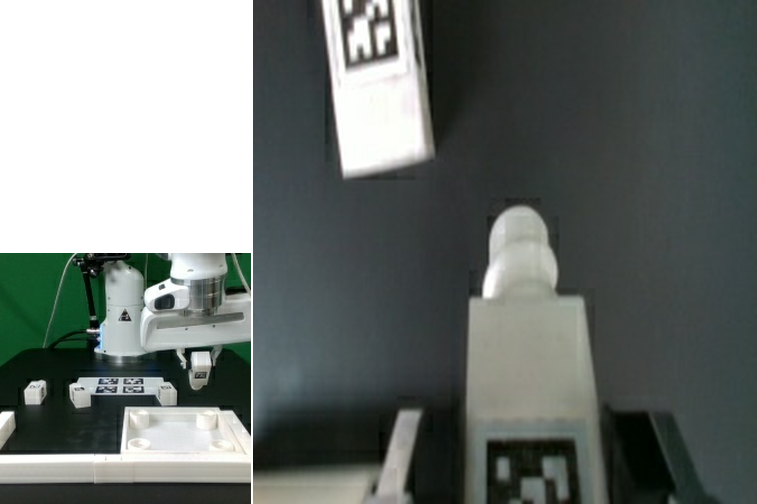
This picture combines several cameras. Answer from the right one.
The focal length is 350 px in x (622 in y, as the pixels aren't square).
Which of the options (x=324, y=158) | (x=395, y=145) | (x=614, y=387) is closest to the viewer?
(x=395, y=145)

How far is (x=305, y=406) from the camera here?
0.171 meters

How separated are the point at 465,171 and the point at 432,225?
0.84 inches

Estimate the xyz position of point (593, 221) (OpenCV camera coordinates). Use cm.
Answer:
(4.2, -0.7, 17.4)

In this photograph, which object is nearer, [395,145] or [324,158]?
[395,145]

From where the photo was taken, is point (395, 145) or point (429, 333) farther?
point (429, 333)

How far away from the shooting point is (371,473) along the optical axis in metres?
0.174

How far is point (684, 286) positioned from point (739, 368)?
0.044m

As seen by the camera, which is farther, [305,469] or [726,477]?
[726,477]

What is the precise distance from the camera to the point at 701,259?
0.600ft

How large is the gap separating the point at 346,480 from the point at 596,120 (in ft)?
0.507

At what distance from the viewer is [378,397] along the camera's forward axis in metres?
0.174

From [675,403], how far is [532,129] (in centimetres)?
11.1

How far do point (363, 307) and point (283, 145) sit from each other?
0.054 m

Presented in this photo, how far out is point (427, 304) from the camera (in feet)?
0.559

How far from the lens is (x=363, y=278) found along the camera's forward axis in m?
0.169

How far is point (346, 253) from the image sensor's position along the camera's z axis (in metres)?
0.167

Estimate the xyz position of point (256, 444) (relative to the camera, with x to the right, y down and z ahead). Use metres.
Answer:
(-0.120, 0.053, 0.169)

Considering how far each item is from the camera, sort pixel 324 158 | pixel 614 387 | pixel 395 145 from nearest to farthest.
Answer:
pixel 395 145, pixel 324 158, pixel 614 387

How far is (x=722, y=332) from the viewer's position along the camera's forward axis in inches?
7.42

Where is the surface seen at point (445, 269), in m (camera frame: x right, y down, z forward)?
(-0.030, 0.006, 0.169)

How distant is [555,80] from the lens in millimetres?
167

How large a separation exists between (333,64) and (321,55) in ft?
0.090
